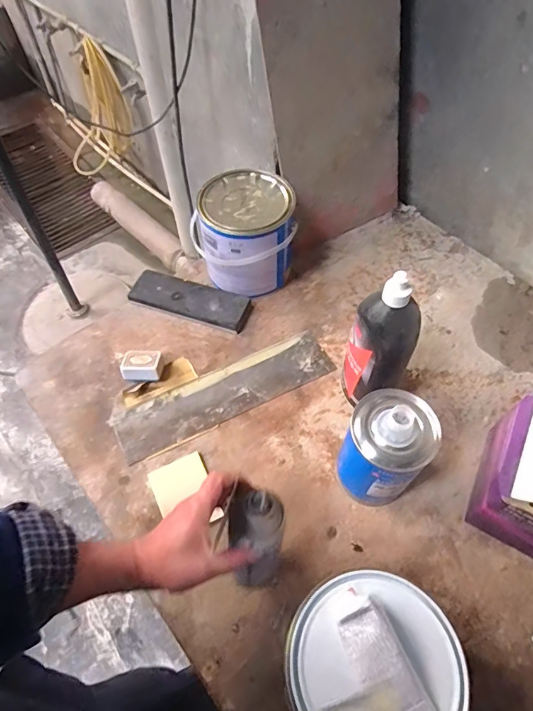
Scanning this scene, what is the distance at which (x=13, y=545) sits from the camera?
36.6 centimetres

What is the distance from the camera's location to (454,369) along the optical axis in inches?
27.91

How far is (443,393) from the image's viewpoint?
690mm

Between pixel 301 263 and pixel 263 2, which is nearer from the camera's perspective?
pixel 263 2

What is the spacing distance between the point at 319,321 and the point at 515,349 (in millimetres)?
317

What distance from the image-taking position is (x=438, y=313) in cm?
76.6

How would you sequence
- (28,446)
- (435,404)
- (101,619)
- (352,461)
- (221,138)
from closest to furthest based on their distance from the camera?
(352,461)
(435,404)
(221,138)
(101,619)
(28,446)

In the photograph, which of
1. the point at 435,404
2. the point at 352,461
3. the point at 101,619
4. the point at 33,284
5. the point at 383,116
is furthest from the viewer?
the point at 33,284

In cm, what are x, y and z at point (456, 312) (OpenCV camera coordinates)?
(32.2, -7.2, 76.7)

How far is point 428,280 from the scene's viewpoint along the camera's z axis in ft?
2.636

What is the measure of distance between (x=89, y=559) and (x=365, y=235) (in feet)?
2.307

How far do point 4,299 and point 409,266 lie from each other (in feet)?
4.953

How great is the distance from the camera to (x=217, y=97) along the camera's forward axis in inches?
34.51

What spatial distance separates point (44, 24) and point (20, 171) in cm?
65.1

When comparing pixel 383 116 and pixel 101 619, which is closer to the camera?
pixel 383 116

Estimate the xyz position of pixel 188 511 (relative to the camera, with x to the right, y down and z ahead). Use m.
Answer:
(-0.076, 0.150, 0.436)

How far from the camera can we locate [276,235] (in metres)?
0.694

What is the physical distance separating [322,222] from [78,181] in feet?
5.209

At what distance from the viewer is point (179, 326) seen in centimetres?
77.0

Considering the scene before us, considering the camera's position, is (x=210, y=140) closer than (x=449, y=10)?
No

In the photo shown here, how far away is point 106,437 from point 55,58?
1.987 metres

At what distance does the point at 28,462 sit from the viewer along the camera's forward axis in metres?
1.369

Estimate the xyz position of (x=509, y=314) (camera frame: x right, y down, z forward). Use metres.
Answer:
(0.407, -0.068, 0.757)
